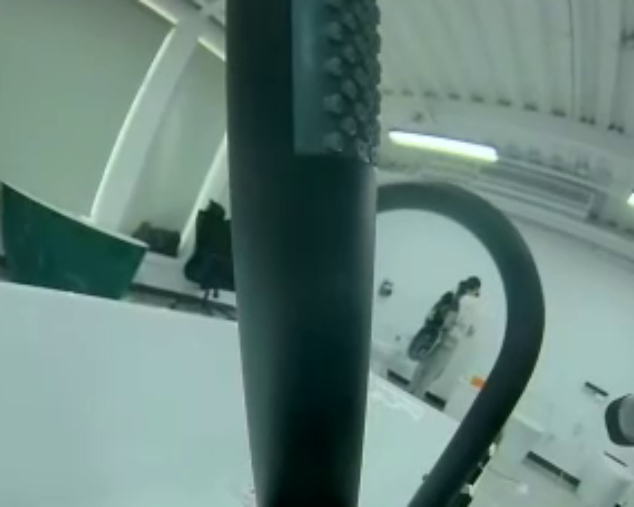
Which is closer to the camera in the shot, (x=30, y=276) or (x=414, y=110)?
(x=30, y=276)

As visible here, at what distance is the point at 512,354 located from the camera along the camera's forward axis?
19.1 cm

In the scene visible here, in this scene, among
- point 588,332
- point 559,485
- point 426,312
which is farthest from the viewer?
point 426,312

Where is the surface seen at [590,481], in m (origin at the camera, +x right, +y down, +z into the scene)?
(2.995, 2.147, 2.468)

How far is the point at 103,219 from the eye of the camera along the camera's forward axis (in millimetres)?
2939

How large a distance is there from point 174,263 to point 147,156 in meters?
1.111

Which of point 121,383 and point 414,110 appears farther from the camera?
point 414,110

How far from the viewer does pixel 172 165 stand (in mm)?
3379

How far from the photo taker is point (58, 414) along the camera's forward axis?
0.519 metres

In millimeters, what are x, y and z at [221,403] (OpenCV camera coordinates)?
(-275, 418, 864)

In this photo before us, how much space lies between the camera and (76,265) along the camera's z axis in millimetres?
2176

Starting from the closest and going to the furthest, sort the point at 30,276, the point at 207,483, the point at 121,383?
1. the point at 121,383
2. the point at 207,483
3. the point at 30,276

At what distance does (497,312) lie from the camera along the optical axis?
374.6 cm

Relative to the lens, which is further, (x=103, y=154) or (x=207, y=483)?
(x=103, y=154)

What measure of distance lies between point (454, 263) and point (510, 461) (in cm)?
242.3

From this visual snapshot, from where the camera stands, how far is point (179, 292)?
139.73 inches

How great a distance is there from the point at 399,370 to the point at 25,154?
4.602 m

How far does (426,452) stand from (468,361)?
336.0cm

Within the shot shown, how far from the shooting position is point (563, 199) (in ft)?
10.367

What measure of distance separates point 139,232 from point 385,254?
3.168m

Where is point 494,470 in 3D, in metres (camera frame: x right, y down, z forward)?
(1.539, 1.696, 2.232)

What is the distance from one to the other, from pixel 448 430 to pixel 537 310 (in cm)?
83.6

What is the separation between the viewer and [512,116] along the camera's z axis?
2.841 meters
